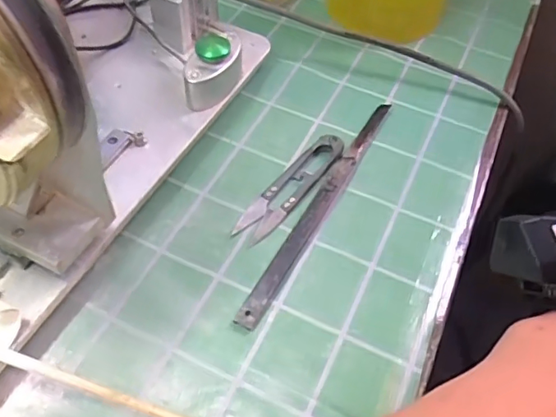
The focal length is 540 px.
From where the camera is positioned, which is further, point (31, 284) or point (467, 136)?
point (467, 136)

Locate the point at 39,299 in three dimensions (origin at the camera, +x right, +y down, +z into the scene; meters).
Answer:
(-0.121, 0.046, 0.274)

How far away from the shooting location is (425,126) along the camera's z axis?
0.391 m

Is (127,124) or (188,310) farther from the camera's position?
(127,124)

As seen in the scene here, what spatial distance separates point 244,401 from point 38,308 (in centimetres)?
11.3

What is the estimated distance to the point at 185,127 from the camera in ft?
1.150

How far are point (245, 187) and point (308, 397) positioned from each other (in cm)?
13.8

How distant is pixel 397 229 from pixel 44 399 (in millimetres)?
215

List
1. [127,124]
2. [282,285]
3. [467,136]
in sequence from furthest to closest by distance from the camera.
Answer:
1. [467,136]
2. [127,124]
3. [282,285]

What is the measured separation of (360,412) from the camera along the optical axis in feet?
0.885

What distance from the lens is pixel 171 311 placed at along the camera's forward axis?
0.964ft

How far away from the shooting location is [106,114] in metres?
0.354

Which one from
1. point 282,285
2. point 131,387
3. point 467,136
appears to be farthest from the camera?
point 467,136

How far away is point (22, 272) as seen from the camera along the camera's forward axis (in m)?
0.280

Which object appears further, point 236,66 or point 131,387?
point 236,66

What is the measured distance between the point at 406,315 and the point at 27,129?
0.214m

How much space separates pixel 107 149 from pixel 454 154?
0.762 ft

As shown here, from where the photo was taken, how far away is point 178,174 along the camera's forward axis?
355mm

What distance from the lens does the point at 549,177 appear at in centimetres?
42.1

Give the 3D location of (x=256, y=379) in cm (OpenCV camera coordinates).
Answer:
(-1.1, 8.6, 27.5)

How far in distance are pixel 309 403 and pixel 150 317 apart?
3.73 inches

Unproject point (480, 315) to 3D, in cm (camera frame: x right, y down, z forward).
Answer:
(14.5, 7.6, 38.7)

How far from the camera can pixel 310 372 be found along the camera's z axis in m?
0.279
